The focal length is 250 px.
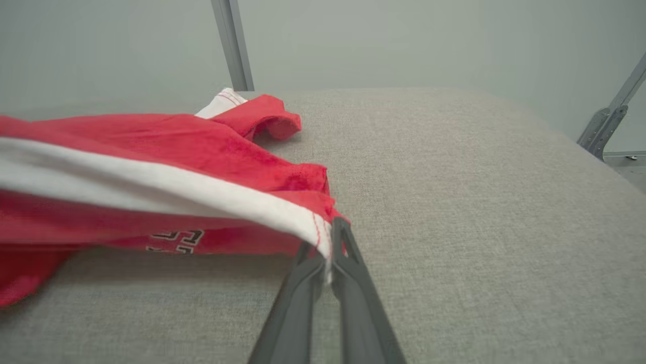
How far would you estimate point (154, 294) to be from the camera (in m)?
0.13

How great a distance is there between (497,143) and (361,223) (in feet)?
0.60

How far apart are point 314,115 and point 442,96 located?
0.624ft

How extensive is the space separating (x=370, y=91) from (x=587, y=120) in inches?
30.55

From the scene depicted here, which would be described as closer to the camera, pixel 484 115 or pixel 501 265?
pixel 501 265

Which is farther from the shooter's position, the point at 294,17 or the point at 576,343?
the point at 294,17

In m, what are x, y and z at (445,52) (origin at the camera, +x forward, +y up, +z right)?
(0.594, 0.364, 0.298)

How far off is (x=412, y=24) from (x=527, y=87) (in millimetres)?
361

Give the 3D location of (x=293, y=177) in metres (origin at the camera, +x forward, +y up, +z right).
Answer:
(0.161, 0.016, -0.019)

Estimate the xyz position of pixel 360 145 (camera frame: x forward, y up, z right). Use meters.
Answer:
(0.233, 0.053, 0.035)

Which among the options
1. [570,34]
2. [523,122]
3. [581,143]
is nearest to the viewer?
[523,122]

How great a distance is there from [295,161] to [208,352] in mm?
146

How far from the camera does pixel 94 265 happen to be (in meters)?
0.14

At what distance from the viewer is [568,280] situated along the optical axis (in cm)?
13.6

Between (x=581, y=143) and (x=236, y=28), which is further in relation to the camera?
(x=581, y=143)

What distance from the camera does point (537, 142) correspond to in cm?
25.1

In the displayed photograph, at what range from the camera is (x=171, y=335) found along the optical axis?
11.8cm

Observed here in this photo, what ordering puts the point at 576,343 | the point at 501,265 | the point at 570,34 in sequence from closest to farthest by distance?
the point at 576,343
the point at 501,265
the point at 570,34

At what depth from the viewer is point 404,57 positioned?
1.986ft

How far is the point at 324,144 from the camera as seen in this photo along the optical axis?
234 mm

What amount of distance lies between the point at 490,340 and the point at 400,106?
270 millimetres

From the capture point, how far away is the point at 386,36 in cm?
57.5

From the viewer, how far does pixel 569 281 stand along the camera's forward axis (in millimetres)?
135
